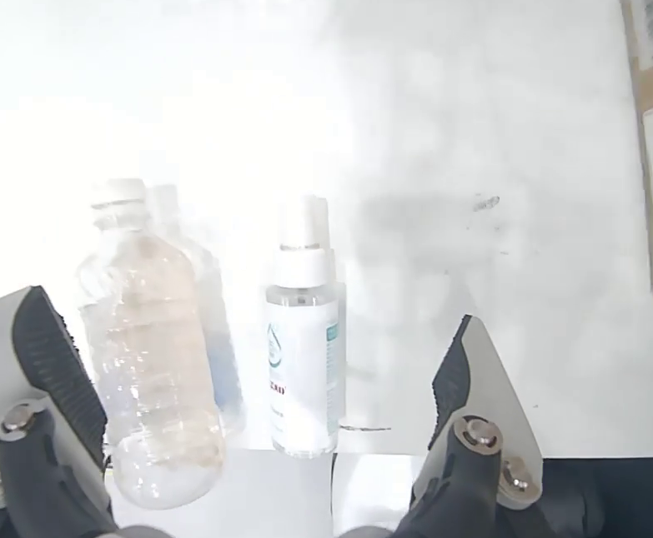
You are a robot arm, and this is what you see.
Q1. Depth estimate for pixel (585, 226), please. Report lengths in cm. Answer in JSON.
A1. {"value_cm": 22.2}

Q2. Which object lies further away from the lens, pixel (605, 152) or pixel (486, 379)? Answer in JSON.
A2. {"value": "pixel (605, 152)"}

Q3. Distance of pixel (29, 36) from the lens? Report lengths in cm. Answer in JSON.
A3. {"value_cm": 21.8}

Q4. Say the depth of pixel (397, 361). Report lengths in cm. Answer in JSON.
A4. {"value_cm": 24.0}

